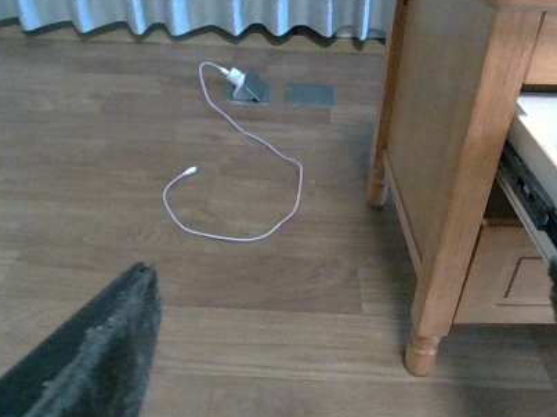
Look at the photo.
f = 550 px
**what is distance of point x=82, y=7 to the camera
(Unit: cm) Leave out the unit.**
165.0

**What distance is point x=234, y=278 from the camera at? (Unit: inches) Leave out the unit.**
34.6

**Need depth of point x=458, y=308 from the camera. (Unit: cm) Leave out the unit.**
63.1

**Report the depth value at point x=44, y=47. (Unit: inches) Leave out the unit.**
66.0

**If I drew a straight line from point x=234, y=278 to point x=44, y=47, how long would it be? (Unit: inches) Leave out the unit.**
46.9

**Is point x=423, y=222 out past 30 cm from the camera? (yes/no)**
Yes

